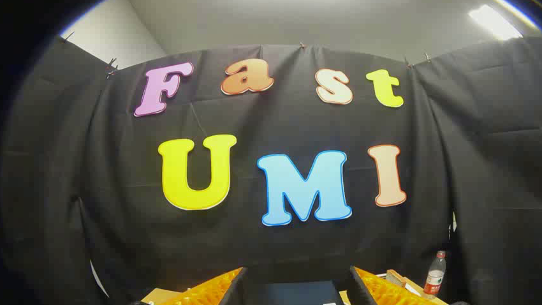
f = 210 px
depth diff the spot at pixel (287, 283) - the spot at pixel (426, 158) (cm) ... -29.2
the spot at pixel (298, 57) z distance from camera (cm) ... 86.4
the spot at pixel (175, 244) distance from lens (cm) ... 62.4
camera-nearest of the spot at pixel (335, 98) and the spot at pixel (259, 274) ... spot at pixel (259, 274)
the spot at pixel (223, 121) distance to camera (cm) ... 75.4
